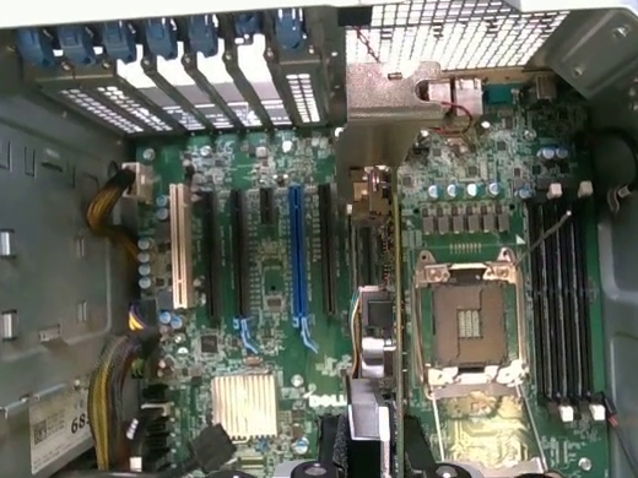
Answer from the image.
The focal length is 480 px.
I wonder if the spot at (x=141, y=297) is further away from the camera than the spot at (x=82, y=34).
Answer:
Yep.
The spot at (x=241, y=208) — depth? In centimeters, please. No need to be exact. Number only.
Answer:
34
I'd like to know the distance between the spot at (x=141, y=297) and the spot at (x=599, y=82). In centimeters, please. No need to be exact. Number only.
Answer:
32
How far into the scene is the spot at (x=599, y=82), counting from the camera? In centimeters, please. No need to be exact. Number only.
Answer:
26
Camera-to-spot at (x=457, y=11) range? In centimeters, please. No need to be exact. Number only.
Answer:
22
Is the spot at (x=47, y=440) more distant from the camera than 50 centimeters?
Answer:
Nope.
